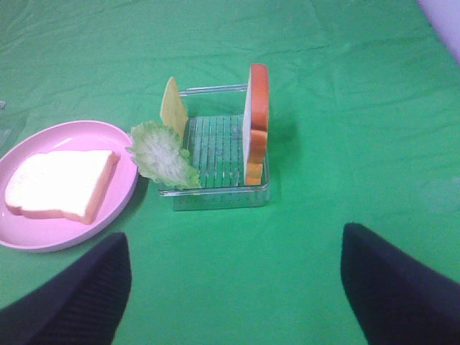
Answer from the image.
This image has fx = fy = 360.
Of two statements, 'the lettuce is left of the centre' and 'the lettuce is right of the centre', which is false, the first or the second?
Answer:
the second
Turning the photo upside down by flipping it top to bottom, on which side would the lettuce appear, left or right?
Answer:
left
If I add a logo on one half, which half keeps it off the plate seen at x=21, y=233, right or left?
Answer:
right
